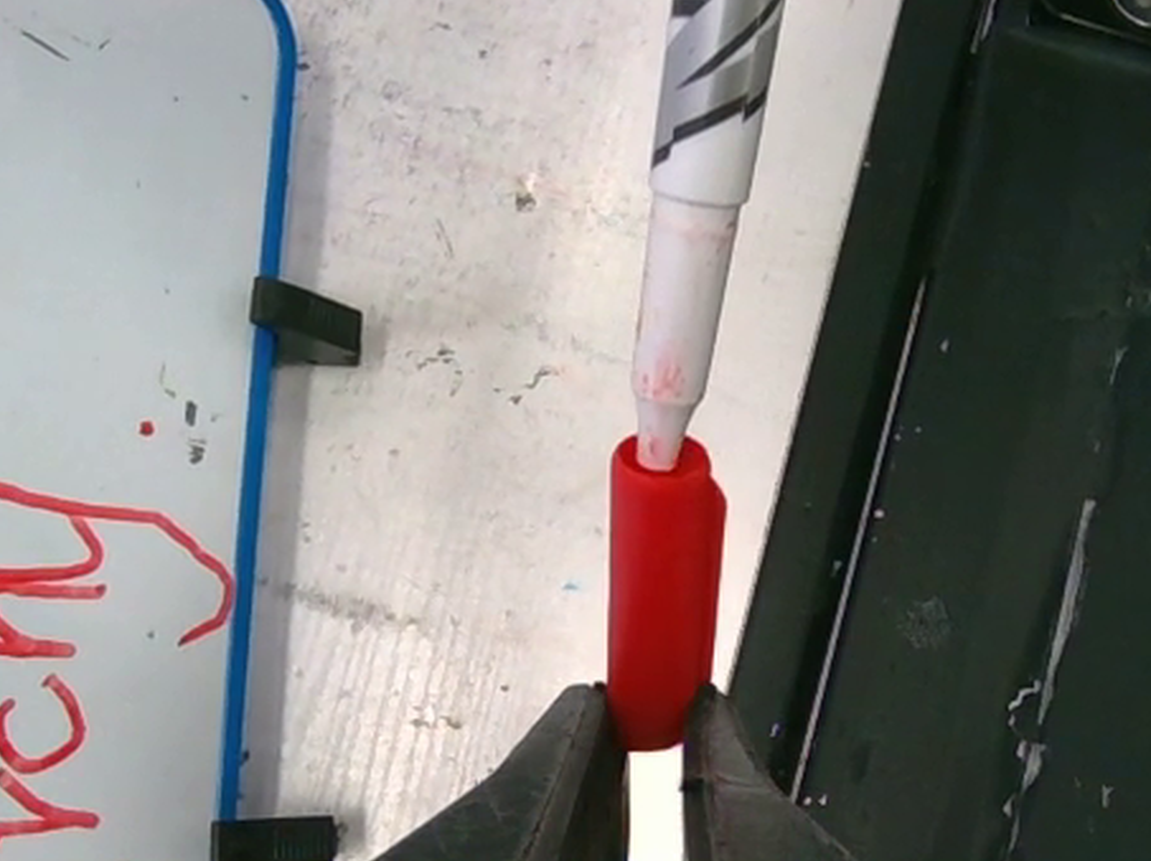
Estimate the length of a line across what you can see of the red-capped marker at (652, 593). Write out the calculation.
Physical span ~ 1.2 cm
Edges: (611, 593), (718, 595)
Span in pixels = sqrt((718 - 611)**2 + (595 - 593)**2) = 107 px
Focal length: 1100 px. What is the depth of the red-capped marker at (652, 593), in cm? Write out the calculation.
Depth = focal length * physical span / span in pixels = 1100 * 1.2 / 107 = 12.3 cm
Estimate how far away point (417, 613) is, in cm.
31.5
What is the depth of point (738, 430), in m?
0.330
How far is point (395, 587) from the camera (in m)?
0.316
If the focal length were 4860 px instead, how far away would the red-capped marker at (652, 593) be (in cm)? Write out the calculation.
Depth = focal length * physical span / span in pixels = 4860 * 1.2 / 107 = 54.5 cm
